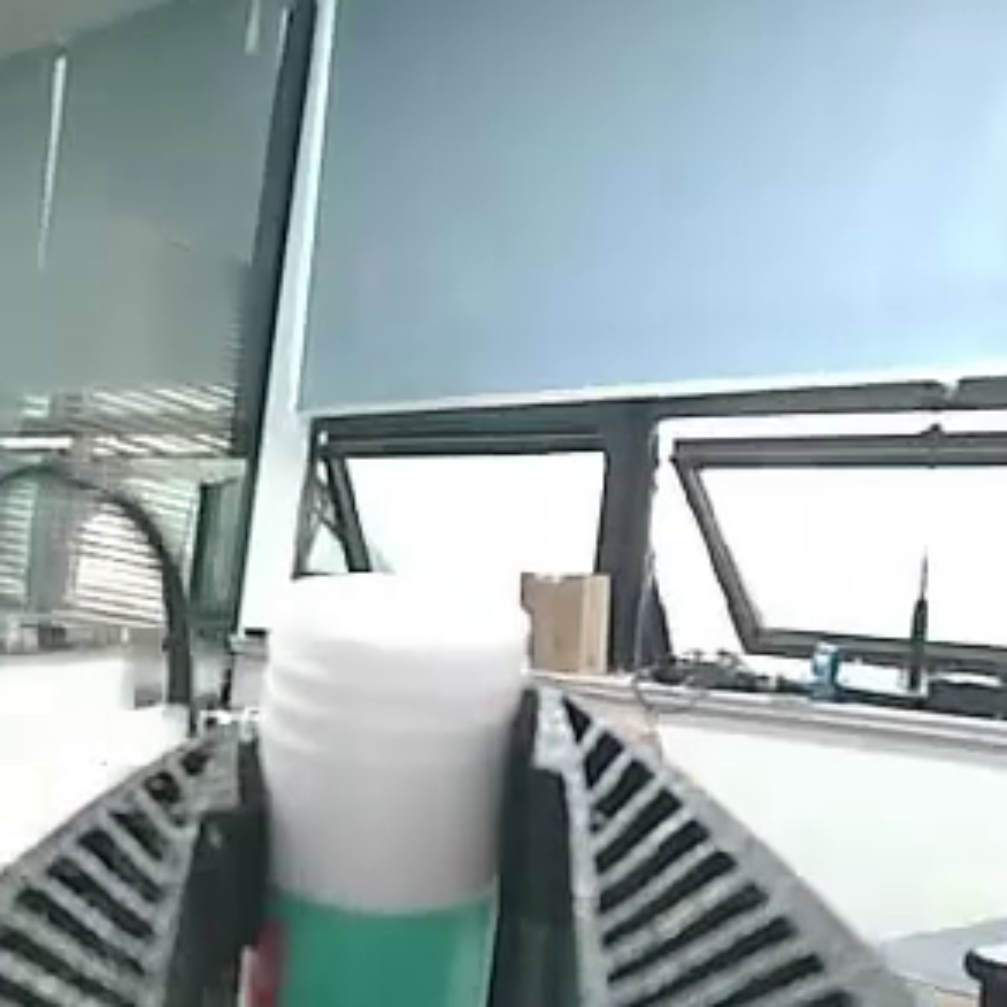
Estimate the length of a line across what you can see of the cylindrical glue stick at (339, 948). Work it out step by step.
Real size ≈ 1.9 cm
Edge pixels: (259, 941), (489, 962)
Apparent size = sqrt((489 - 259)^2 + (962 - 941)^2) = 231 px
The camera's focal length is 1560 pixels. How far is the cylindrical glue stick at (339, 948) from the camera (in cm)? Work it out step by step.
Depth = focal length * real size / apparent size = 1560 * 1.9 / 231 = 12.8 cm
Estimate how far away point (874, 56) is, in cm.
249.2
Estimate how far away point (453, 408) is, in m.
3.053
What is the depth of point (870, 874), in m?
2.271
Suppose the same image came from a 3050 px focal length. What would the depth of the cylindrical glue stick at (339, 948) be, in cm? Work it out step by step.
Depth = focal length * real size / apparent size = 3050 * 1.9 / 231 = 25.1 cm
